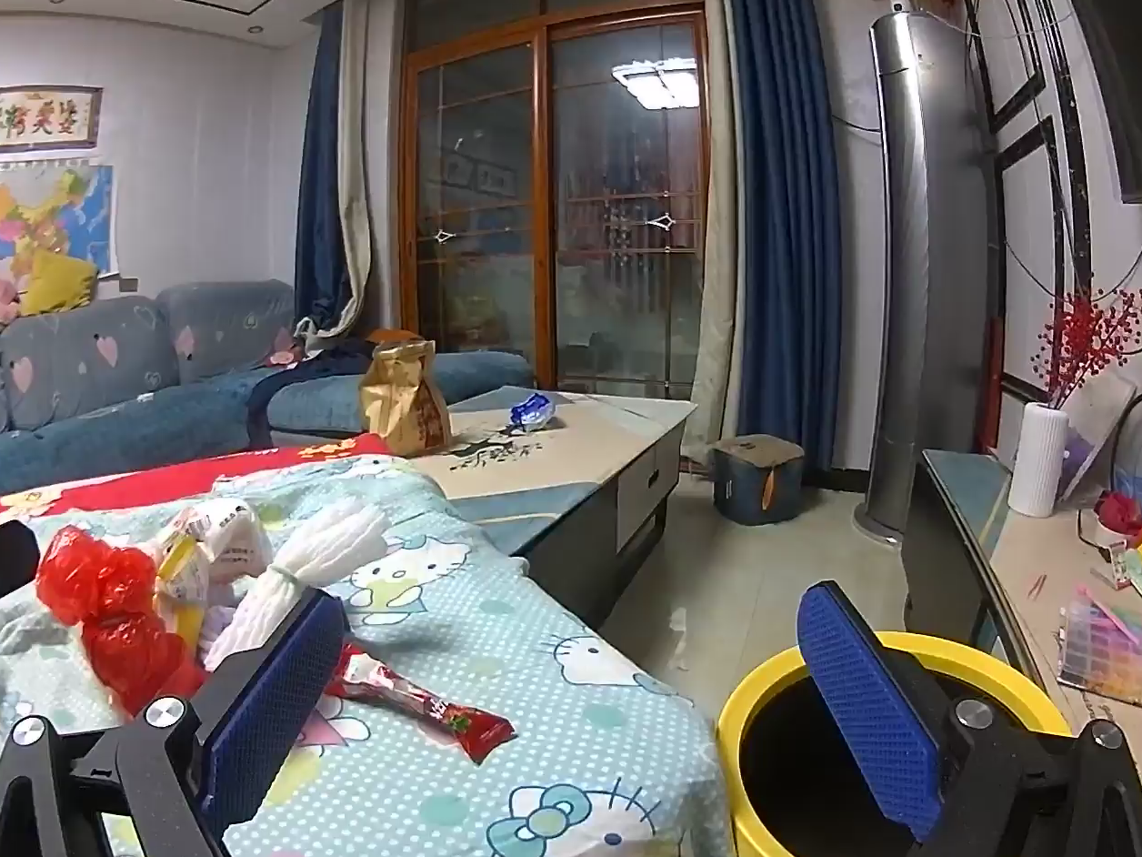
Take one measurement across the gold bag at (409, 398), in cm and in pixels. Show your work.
Real span ≈ 18.2 cm
Endpoints: (361, 408), (440, 392)
Span in pixels = √((440 − 361)² + (408 − 392)²) = 81 px
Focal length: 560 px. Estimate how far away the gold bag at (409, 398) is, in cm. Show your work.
Depth = focal length × real span / span in pixels = 560 × 18.2 / 81 = 125.8 cm
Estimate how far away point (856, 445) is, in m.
2.005
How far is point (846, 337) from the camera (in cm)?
192.9
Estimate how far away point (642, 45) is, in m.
2.119
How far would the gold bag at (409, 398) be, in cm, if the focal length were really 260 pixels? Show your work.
Depth = focal length × real span / span in pixels = 260 × 18.2 / 81 = 58.4 cm
